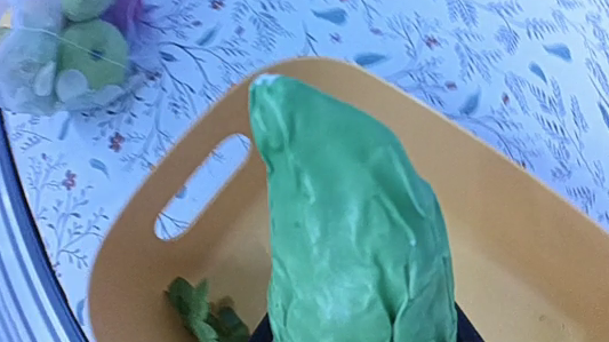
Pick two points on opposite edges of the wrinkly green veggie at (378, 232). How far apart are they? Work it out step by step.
True size ≈ 3.2 cm
Endpoints: (271, 242), (444, 226)
Size in pixels = √((444 − 271)² + (242 − 226)²) = 174 px
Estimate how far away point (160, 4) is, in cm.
37.0
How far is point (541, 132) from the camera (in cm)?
31.3
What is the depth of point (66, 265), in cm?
25.9
